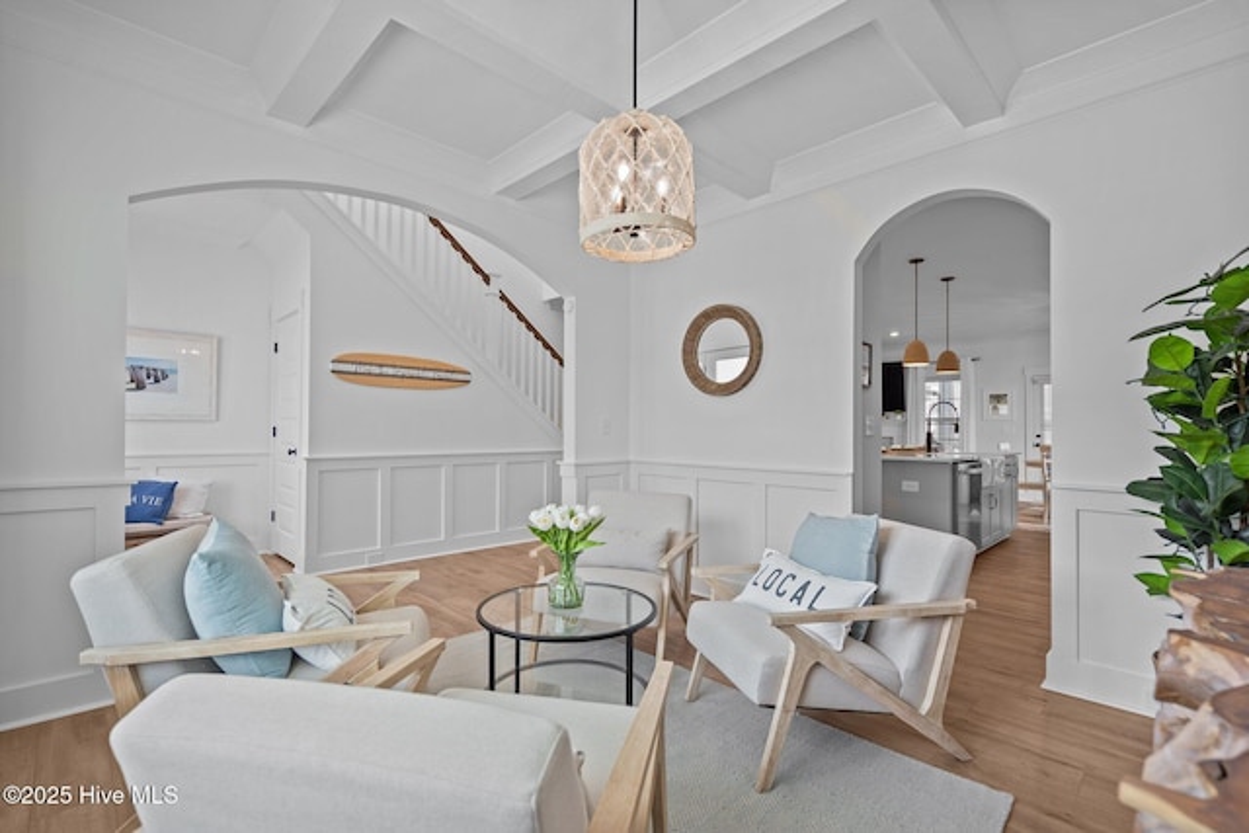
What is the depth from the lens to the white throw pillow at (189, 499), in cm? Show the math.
Edges: (168, 515), (210, 483)
Actual span across the view ≈ 42.5 cm
Span in pixels = √((210 - 168)² + (515 - 483)²) = 53 px
Focal length ≈ 590 px
Distance = focal length · actual span / span in pixels = 590 · 42.5 / 53 = 473.1 cm
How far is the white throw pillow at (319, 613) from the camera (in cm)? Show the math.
Edges: (319, 576), (319, 669)
Actual span across the view ≈ 29.1 cm
Span in pixels = 669 - 576 = 93 px
Distance = focal length · actual span / span in pixels = 590 · 29.1 / 93 = 184.6 cm
